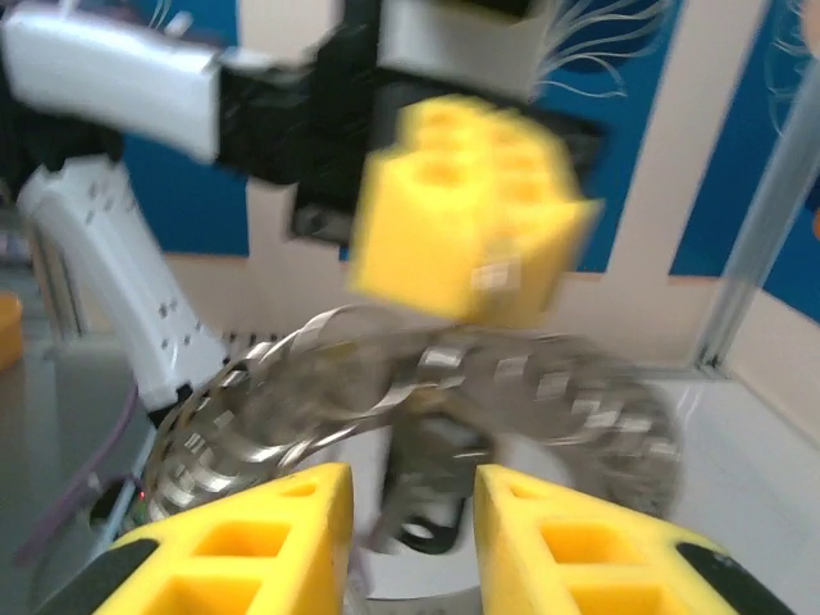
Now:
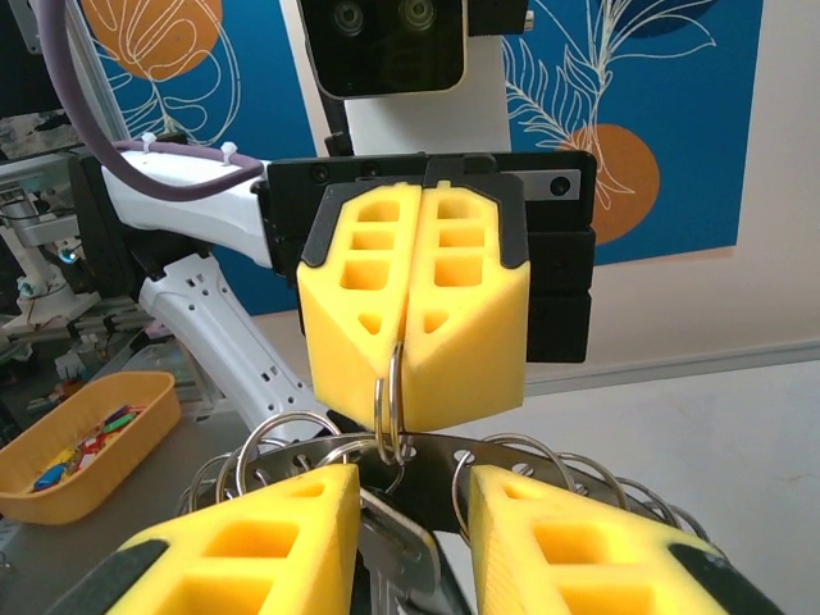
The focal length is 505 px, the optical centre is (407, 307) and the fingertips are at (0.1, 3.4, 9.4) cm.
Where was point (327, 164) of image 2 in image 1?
[369, 62]
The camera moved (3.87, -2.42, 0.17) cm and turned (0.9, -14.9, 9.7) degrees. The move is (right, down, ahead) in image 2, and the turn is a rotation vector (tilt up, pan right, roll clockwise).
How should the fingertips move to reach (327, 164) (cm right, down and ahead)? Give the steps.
Same point in image 1: (369, 62)
Lens distortion: small
With the camera's turn undone = (369, 62) rotated by (-0.9, 14.9, -9.7) degrees = (460, 70)
Shift in x = 460 - 327 = 133 px
Pixels from centre = 460 - 407 = 53 px
Depth = (focal length × move right - pixels from centre × move ahead) / shift = (505 × 3.87 - 53 × 0.17) / 133 = (1954.35 - 9.01) / 133 = 1945.34 / 133 = 14.6 cm
Right of the camera = (x - centre x) × depth / focal length = (327 - 407) × 14.6 / 505 = -2.3 cm
Down from the camera = (y - centre y) × depth / focal length = (164 - 307) × 14.6 / 505 = -4.1 cm
Offset = (right, down, depth) - fingertips = (-2.3, -4.1, 14.6) - (0.1, 3.4, 9.4) = (-2.4, -7.5, 5.2) cm
Is that point where the fingertips would close? no
